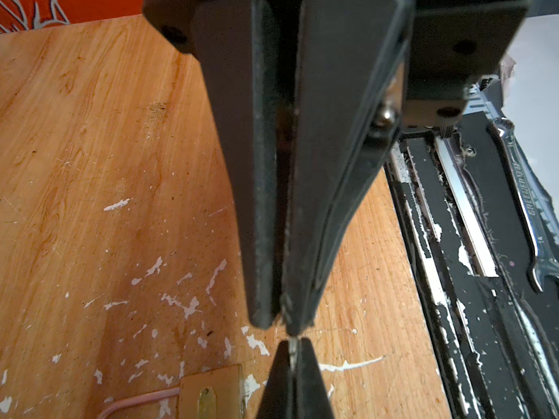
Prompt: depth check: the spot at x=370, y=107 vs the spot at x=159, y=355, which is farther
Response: spot at x=159, y=355

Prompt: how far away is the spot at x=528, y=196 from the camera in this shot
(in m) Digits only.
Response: 0.241

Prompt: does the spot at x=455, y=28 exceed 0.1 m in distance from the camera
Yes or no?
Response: No

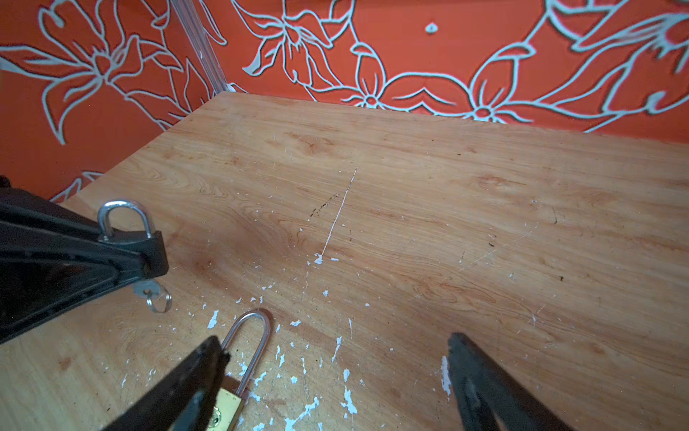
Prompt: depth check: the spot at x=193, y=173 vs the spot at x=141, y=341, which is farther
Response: spot at x=193, y=173

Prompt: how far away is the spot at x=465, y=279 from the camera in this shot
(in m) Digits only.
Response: 0.272

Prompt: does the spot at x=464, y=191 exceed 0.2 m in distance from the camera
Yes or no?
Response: Yes

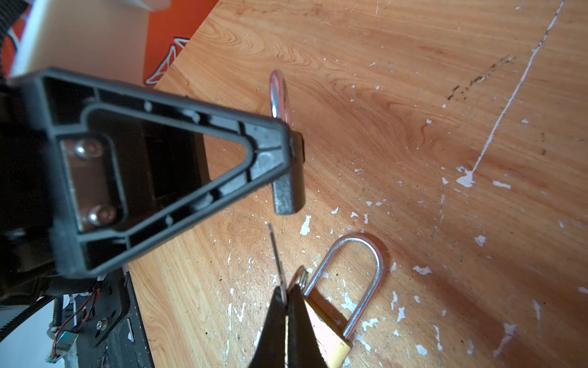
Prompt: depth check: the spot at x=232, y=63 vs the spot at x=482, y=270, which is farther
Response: spot at x=232, y=63

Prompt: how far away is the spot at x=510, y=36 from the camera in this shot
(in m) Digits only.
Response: 0.185

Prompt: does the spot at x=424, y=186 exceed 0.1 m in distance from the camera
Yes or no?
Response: Yes

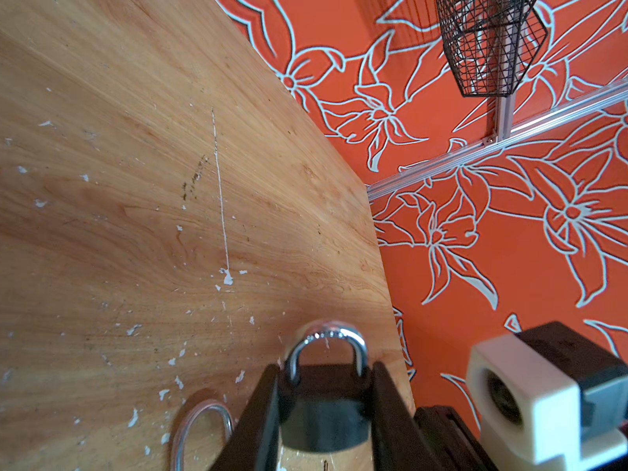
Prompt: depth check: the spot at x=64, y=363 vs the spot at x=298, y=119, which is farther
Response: spot at x=298, y=119

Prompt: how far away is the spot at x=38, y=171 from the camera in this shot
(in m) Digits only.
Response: 0.148

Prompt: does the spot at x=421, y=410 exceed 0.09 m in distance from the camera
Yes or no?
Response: Yes

